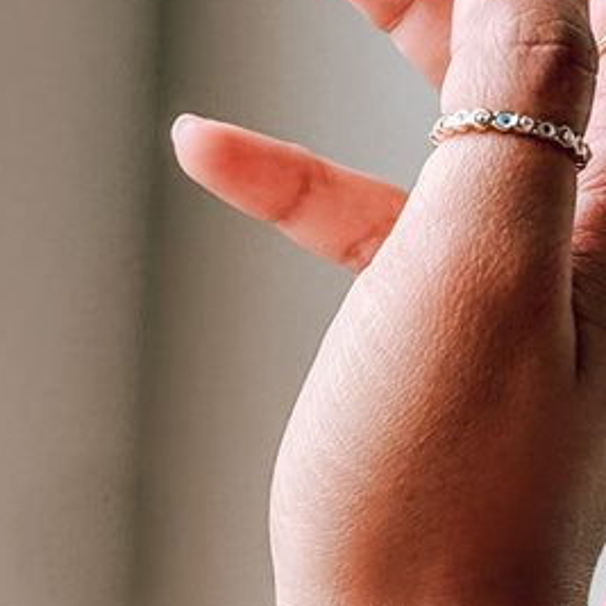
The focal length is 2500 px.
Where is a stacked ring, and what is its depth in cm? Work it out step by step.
Pixel: (516, 130)
Edge pixels: (436, 116), (593, 150)
Apparent size = sqrt((593 - 436)^2 + (150 - 116)^2) = 161 px
Actual size ≈ 2.2 cm
Depth = focal length * actual size / apparent size = 2500 * 2.2 / 161 = 34.2 cm
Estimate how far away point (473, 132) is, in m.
0.346
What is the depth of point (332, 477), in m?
0.364
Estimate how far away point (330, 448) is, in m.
0.365
